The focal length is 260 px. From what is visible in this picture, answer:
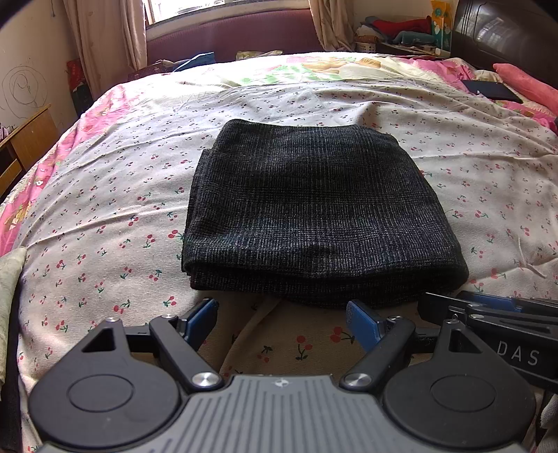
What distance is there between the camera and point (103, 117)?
631mm

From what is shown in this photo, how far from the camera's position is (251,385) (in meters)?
0.059

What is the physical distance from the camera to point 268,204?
212 mm

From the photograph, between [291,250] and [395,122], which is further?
[395,122]

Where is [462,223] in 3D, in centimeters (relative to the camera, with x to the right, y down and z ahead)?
(18.1, -1.8, 21.2)

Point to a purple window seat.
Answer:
(230, 38)

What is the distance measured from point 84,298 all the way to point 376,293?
10.02 inches

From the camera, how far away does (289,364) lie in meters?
0.163

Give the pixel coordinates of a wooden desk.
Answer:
(24, 139)

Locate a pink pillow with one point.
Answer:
[527, 84]

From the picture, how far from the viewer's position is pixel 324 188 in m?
0.219

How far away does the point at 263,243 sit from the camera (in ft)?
0.587

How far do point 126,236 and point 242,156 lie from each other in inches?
5.80

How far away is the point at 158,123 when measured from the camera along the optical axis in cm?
45.4

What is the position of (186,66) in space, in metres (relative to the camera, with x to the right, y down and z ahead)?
(-0.631, -1.184, 1.369)

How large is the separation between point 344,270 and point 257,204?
0.090 metres

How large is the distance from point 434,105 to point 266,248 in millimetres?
546

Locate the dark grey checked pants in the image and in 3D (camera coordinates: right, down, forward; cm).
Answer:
(314, 209), at (2.7, -2.7, 21.0)

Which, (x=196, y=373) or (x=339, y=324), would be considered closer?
(x=196, y=373)

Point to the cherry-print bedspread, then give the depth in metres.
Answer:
(105, 209), 0.280 metres

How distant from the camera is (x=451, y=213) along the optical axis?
0.223 meters

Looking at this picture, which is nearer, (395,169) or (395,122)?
(395,169)
